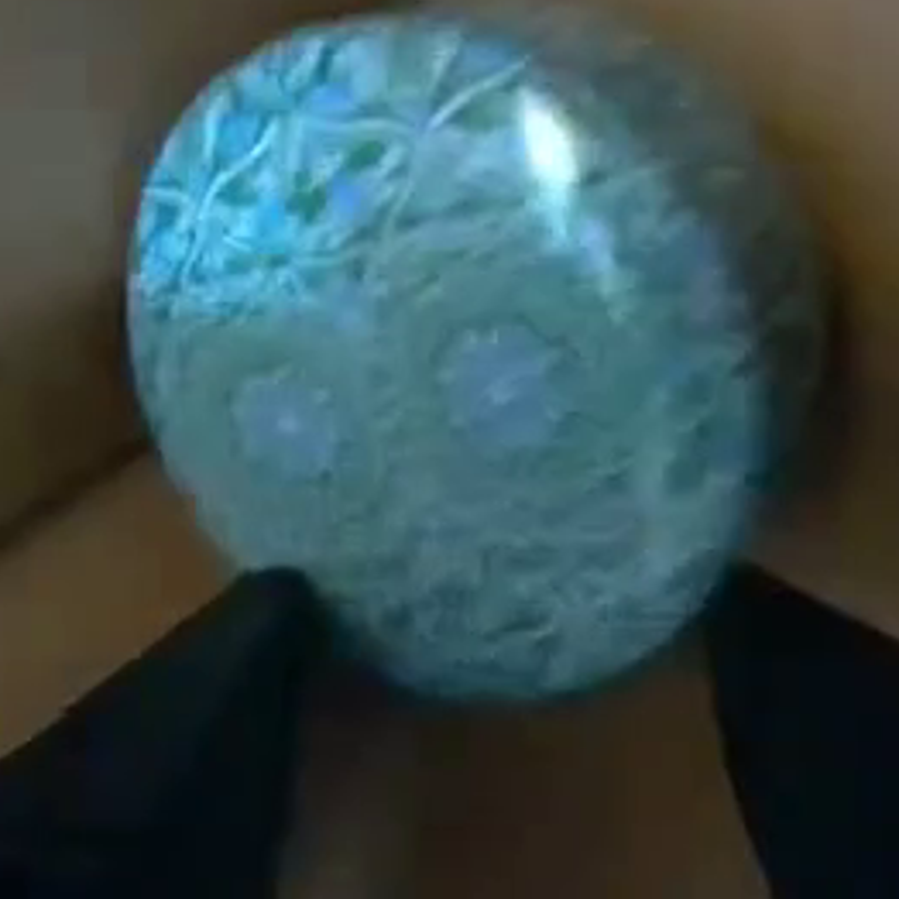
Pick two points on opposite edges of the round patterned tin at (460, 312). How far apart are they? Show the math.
Physical size ≈ 6.4 cm
Edges: (192, 104), (745, 533)
Size in the image = sqrt((745 - 192)^2 + (533 - 104)^2) = 700 px
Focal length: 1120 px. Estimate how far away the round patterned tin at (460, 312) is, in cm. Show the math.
Depth = focal length * physical size / size in the image = 1120 * 6.4 / 700 = 10.2 cm
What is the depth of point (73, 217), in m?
0.111
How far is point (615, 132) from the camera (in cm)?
9.1
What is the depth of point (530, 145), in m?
0.091
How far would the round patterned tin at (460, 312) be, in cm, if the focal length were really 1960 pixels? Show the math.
Depth = focal length * physical size / size in the image = 1960 * 6.4 / 700 = 17.9 cm
